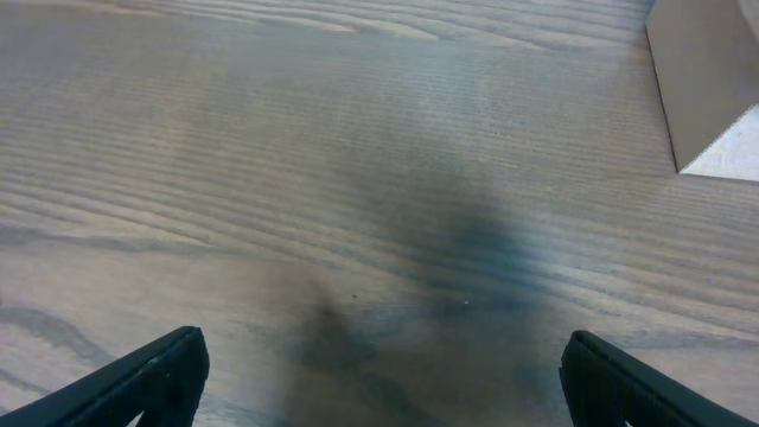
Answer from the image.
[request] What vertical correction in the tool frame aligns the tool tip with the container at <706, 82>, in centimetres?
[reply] 4.5 cm up.
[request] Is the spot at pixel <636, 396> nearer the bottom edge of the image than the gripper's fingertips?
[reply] Yes.
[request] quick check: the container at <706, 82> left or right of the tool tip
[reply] Right.
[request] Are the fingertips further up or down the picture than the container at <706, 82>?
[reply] Down.
